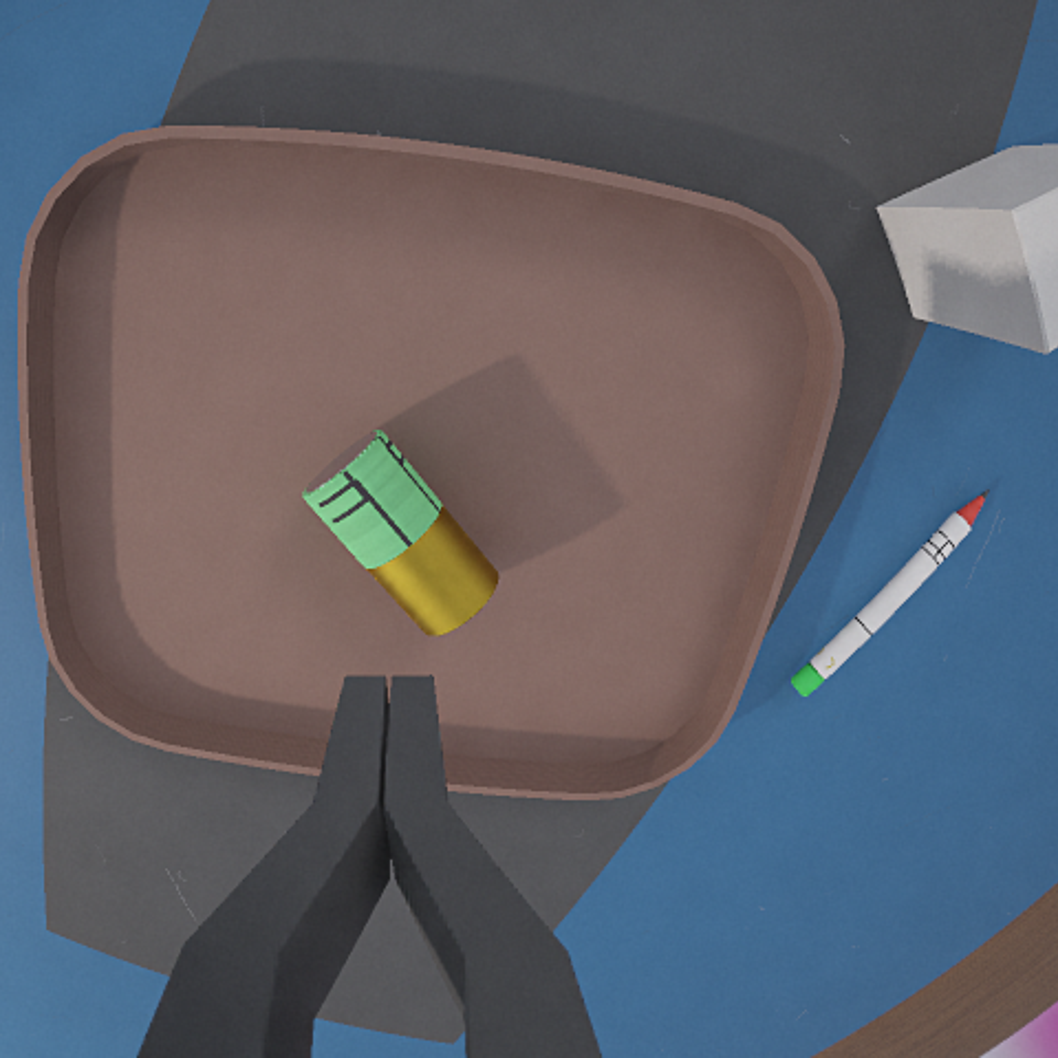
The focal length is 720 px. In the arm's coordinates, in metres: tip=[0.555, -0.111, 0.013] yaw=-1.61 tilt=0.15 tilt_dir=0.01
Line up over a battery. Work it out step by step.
Battery: pixel (402, 534)
Where the gripper would land: (409, 561)
Gap right in the image ≈ -0.001 m
Gap up in the image ≈ 0.008 m
Image right, in the arm's axes = (cos(yaw), sin(yaw)) = (cos(-1.61), sin(-1.61)) = (-0.039, -0.999)
Image up, in the arm's axes = (-sin(yaw), cos(yaw)) = (0.999, -0.039)
Move = gap right × image right + gap up × image up = -0.001 × (-0.039, -0.999) + 0.008 × (0.999, -0.039) = (0.008, 0.001) m
Target = tip + move = (0.555, -0.111) + (0.008, 0.001) = (0.563, -0.110) m
Length of the move = √(0.008² + 0.001²) = 0.008 m
Already lined up (within 0.02 m)? 0.008 < 0.02, so yes
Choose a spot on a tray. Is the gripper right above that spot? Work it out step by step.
Tray: pixel (492, 369)
Where the gripper would land: (409, 561)
Gap right in the image ≈ 0.022 m
Gap up in the image ≈ 0.043 m
Image right, in the arm's axes = (cos(yaw), sin(yaw)) = (cos(-1.61), sin(-1.61)) = (-0.039, -0.999)
Image up, in the arm's axes = (-sin(yaw), cos(yaw)) = (0.999, -0.039)
Move = gap right × image right + gap up × image up = 0.022 × (-0.039, -0.999) + 0.043 × (0.999, -0.039) = (0.042, -0.024) m
Target = tip + move = (0.555, -0.111) + (0.042, -0.024) = (0.597, -0.135) m
Length of the move = √(0.042² + (-0.024)²) = 0.048 m
Lined up (within 0.02 m)? 0.048 ≥ 0.02, so no
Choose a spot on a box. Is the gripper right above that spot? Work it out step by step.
Box: pixel (1032, 241)
Where the gripper would land: (409, 561)
Gap right in the image ≈ 0.140 m
Gap up in the image ≈ 0.088 m
Image right, in the arm's axes = (cos(yaw), sin(yaw)) = (cos(-1.61), sin(-1.61)) = (-0.039, -0.999)
Image up, in the arm's axes = (-sin(yaw), cos(yaw)) = (0.999, -0.039)
Move = gap right × image right + gap up × image up = 0.140 × (-0.039, -0.999) + 0.088 × (0.999, -0.039) = (0.082, -0.143) m
Target = tip + move = (0.555, -0.111) + (0.082, -0.143) = (0.637, -0.254) m
Length of the move = √(0.082² + (-0.143)²) = 0.165 m
Lined up (within 0.02 m)? 0.165 ≥ 0.02, so no
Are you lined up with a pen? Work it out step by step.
Pen: pixel (889, 598)
Where the gripper would land: (409, 561)
Gap right in the image ≈ 0.154 m
Gap up in the image ≈ -0.029 m
Image right, in the arm's axes = (cos(yaw), sin(yaw)) = (cos(-1.61), sin(-1.61)) = (-0.039, -0.999)
Image up, in the arm's axes = (-sin(yaw), cos(yaw)) = (0.999, -0.039)
Move = gap right × image right + gap up × image up = 0.154 × (-0.039, -0.999) + (-0.029) × (0.999, -0.039) = (-0.035, -0.153) m
Target = tip + move = (0.555, -0.111) + (-0.035, -0.153) = (0.520, -0.264) m
Length of the move = √((-0.035)² + (-0.153)²) = 0.157 m
Lined up (within 0.02 m)? 0.157 ≥ 0.02, so no
